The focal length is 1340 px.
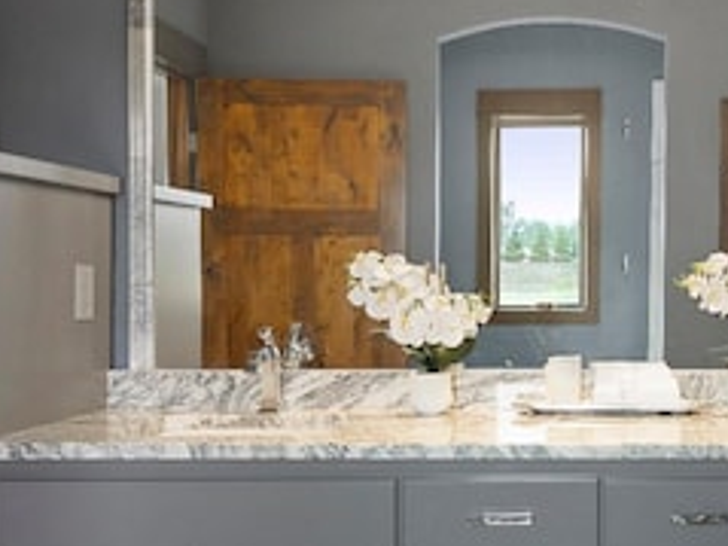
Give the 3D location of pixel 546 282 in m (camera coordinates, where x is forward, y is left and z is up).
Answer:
(2.94, -0.40, -0.02)

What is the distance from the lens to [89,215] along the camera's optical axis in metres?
2.98

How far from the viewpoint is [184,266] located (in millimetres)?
3068

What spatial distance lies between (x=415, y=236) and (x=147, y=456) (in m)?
0.81

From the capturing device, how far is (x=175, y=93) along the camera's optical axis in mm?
3071

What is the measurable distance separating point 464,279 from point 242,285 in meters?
0.49

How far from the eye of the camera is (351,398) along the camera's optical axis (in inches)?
119

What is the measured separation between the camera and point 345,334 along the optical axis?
3019 millimetres

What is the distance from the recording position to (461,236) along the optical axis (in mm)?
2958

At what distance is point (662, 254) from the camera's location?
2.89m

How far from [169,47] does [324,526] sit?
1.20 meters

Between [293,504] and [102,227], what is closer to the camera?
[293,504]

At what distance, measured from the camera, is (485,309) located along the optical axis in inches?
115

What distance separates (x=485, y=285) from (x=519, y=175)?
253 mm

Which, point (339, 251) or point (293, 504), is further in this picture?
point (339, 251)

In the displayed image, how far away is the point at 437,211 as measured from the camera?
9.72 feet

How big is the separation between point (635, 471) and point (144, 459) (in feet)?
2.86

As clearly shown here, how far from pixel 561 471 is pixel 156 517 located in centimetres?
72

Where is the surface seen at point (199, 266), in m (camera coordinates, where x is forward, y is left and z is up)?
(3.06, 0.35, 0.01)

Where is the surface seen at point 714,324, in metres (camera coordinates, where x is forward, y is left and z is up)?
(2.88, -0.77, -0.11)

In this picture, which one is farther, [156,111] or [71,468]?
[156,111]
